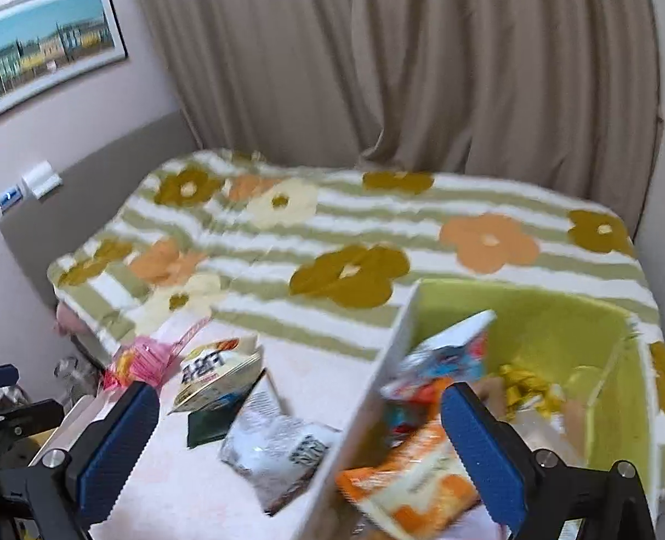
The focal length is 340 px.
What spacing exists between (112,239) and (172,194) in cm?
32.0

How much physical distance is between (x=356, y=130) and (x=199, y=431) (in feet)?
4.32

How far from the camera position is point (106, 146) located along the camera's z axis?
1156 mm

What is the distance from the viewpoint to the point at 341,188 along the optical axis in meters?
1.16

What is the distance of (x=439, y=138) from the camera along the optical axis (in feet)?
4.03

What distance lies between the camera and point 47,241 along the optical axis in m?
0.94

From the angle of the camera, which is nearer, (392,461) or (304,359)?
(392,461)

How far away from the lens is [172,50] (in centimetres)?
133.5

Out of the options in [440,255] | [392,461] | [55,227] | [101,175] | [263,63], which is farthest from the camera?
[263,63]

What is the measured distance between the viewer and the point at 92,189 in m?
1.11

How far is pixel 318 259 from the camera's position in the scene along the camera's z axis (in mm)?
876

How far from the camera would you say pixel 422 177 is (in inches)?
44.83

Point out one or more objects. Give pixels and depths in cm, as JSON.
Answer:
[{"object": "orange packet", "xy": [417, 486], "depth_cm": 17.9}]

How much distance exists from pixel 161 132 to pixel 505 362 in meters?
1.68

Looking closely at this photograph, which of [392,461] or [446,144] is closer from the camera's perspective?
[392,461]

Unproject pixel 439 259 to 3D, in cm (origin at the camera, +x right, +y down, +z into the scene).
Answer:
(26.8, -2.8, 80.6)

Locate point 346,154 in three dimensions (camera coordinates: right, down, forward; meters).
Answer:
(0.071, -0.513, 1.439)

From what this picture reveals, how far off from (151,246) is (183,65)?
109.7 cm
